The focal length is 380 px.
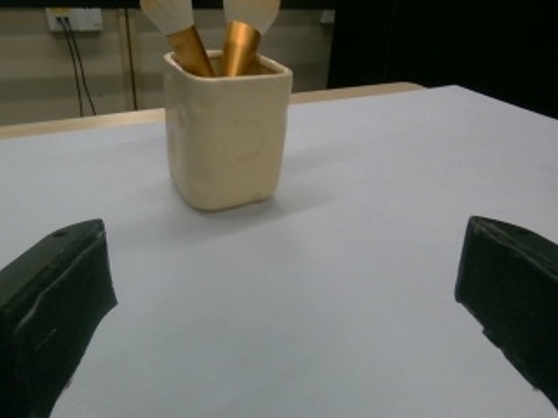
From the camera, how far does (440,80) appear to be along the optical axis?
135.4 centimetres

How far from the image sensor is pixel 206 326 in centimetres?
21.6

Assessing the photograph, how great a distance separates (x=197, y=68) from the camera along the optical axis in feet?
0.836

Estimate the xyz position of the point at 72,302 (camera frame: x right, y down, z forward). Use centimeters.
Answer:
(-4.1, 1.9, 7.2)

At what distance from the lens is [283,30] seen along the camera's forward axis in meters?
1.735

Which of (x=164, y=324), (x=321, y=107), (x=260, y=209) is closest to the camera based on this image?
(x=164, y=324)

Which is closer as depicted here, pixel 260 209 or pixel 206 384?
pixel 206 384

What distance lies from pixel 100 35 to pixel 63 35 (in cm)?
12.3

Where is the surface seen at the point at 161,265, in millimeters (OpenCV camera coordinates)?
(-80, 39, 251)

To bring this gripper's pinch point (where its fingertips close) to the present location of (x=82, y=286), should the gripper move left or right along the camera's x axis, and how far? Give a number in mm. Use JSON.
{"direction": "left", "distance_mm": 41}

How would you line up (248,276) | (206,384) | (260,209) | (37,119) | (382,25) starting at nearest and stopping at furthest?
(206,384) < (248,276) < (260,209) < (37,119) < (382,25)

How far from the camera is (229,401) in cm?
18.2

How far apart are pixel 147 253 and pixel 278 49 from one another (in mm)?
1703

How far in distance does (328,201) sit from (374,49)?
1356 millimetres

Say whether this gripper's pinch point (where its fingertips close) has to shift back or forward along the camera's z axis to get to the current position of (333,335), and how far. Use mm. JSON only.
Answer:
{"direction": "forward", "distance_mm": 108}

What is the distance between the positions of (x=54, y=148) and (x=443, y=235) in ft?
1.225

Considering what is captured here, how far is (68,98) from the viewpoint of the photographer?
131.6cm

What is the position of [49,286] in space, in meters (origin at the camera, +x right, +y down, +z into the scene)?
(-0.041, 0.014, 0.064)

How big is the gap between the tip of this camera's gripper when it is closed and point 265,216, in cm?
19.9

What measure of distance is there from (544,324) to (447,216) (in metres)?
0.287

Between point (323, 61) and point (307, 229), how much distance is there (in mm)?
1844

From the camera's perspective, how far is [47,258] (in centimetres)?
6.9

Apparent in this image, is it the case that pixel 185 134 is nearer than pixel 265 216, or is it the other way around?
pixel 185 134

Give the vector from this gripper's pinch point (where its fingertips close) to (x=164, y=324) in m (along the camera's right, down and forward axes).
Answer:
(-0.066, 0.059, 0.099)

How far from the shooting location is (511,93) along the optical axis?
1.147m

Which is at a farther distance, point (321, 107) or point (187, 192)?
point (321, 107)

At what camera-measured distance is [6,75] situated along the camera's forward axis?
1169mm
